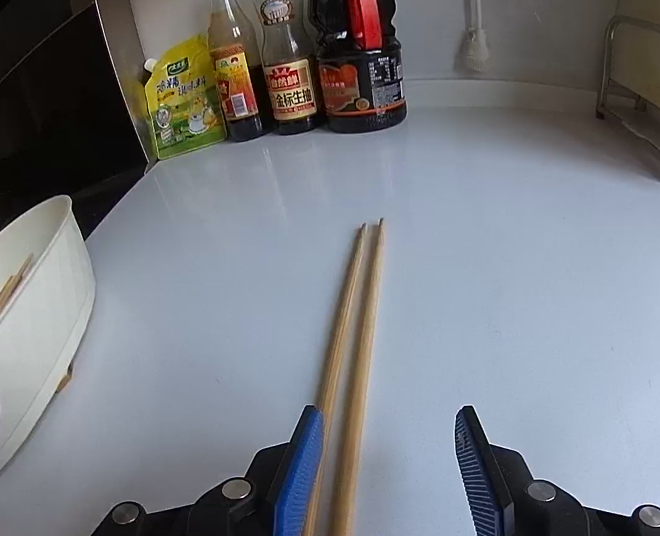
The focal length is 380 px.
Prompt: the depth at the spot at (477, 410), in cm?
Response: 15.2 centimetres

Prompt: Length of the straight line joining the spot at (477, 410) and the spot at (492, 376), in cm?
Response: 2.0 centimetres

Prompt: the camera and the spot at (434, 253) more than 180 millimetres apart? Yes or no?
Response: yes

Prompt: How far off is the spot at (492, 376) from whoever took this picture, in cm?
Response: 16.3 centimetres

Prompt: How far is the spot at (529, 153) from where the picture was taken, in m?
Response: 0.339 metres

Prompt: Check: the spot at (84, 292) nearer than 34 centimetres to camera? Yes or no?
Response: yes

